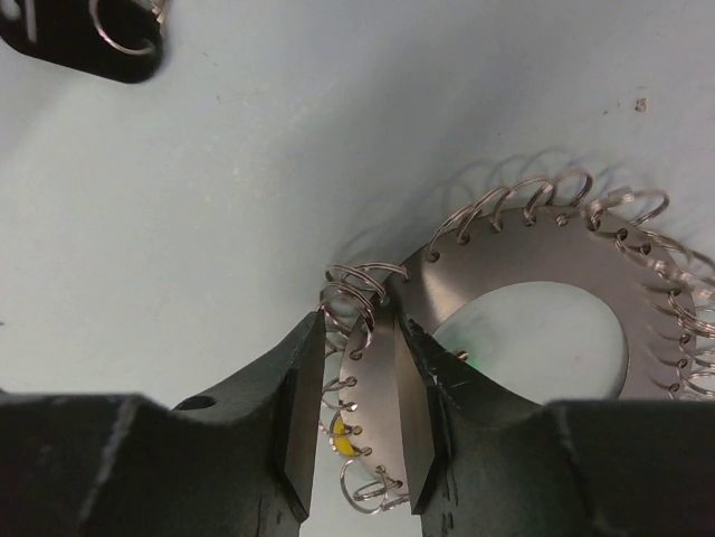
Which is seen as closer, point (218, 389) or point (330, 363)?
point (218, 389)

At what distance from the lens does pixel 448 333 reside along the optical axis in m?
0.165

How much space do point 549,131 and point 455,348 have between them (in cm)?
8.3

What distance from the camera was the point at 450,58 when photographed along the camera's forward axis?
0.128m

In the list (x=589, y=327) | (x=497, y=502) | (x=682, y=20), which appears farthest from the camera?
(x=589, y=327)

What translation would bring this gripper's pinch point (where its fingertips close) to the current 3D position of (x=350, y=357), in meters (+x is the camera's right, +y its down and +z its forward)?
(-0.003, 0.015, 0.011)

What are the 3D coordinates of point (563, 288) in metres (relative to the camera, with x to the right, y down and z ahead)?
(0.073, 0.006, 0.159)

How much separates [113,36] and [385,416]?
0.508 feet

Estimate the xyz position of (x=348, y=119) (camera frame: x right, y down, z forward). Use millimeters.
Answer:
(-4, -47, 134)

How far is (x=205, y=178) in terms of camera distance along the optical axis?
0.460 ft

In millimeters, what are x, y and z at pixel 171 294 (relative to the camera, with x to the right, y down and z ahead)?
(-69, 9, 157)

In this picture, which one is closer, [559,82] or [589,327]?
[559,82]

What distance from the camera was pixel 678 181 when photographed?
14.4 cm

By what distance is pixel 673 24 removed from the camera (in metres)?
0.126

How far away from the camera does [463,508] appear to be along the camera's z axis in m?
0.063

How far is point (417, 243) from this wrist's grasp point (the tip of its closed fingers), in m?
0.033

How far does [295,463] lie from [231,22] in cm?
11.7

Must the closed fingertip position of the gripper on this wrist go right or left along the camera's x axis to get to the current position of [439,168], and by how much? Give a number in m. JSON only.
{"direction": "right", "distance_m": 0.026}

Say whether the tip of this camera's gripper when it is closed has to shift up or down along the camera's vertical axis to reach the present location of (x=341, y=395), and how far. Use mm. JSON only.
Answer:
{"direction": "down", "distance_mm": 31}

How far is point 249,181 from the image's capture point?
0.141 m

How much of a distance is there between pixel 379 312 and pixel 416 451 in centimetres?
6.8

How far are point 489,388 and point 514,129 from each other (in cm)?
8.8

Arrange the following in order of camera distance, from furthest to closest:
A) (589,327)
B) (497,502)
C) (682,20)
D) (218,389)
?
(589,327) > (682,20) > (218,389) > (497,502)

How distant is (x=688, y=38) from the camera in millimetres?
127

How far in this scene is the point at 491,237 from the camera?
147 millimetres

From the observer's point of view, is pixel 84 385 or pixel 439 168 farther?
pixel 84 385

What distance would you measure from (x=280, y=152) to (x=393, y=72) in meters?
0.042
